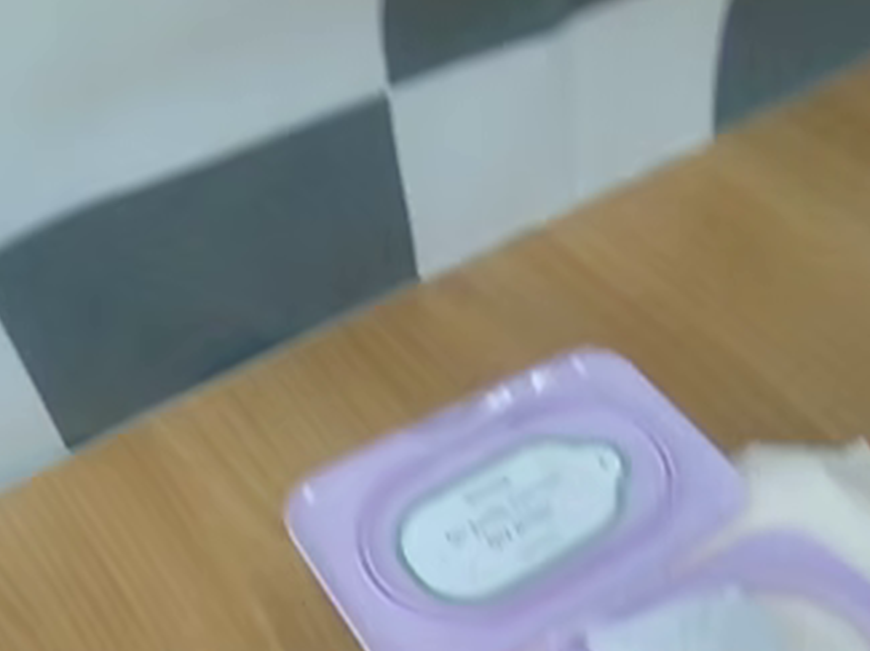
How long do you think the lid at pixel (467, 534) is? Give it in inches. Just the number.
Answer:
4.1
